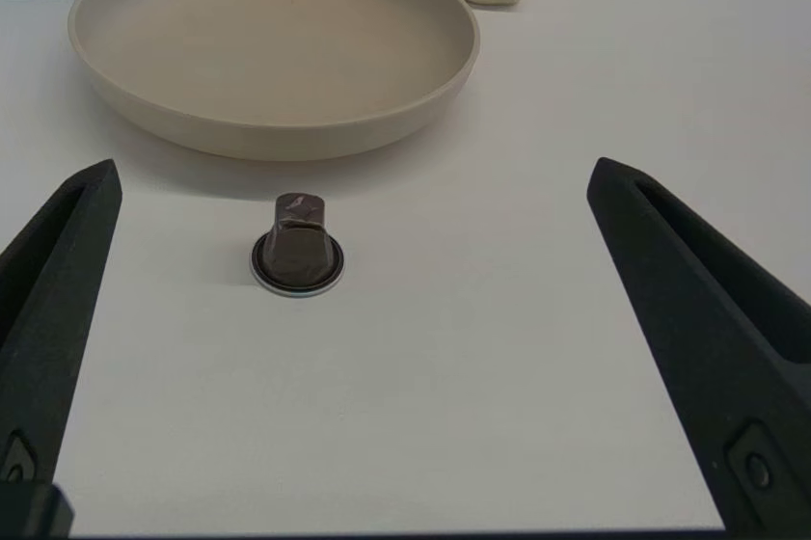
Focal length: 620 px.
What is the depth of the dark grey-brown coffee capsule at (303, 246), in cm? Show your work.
Real size ≈ 3.8 cm
Edges: (280, 295), (324, 204)
Size in the image = √((324 − 280)² + (295 − 204)²) = 101 px
Distance = focal length × real size ÷ size in the image = 620 × 3.8 ÷ 101 = 23.3 cm
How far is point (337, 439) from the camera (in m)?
0.187
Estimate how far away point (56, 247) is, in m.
0.094
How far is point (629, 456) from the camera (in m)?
0.187
